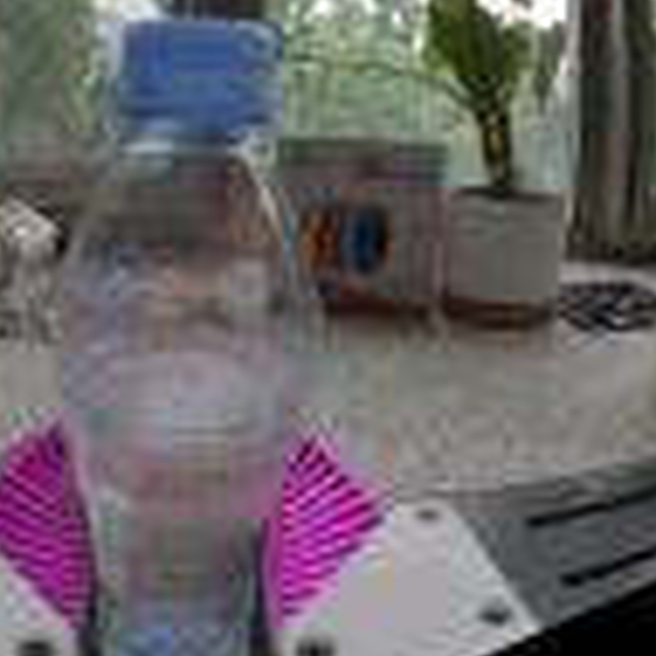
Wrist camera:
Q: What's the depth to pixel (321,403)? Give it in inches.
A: Approx. 19.5 in.
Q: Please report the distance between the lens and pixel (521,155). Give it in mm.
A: Approx. 1092 mm.
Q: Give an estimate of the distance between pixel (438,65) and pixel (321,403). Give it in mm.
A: Approx. 466 mm.
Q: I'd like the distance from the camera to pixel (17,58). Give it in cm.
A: Approx. 86.2 cm.
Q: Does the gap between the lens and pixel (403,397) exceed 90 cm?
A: No.
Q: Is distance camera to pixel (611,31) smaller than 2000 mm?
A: Yes.
